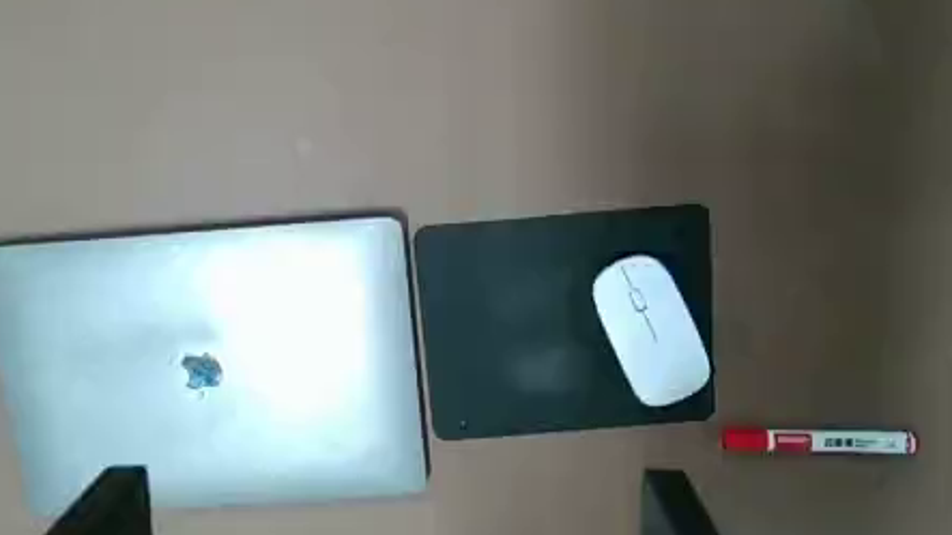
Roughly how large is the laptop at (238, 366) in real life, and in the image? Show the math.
True size ≈ 30.6 cm
Opposite edges: (3, 384), (416, 353)
Size in pixels = √((416 − 3)² + (384 − 353)²) = 414 px
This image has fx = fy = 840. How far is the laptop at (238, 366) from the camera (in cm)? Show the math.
Depth = focal length × true size ÷ size in pixels = 840 × 30.6 ÷ 414 = 62.1 cm
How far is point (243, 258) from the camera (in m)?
0.588
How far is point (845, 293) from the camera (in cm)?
59.5
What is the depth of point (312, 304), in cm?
59.4
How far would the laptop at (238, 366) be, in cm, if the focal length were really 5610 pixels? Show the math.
Depth = focal length × true size ÷ size in pixels = 5610 × 30.6 ÷ 414 = 414.7 cm
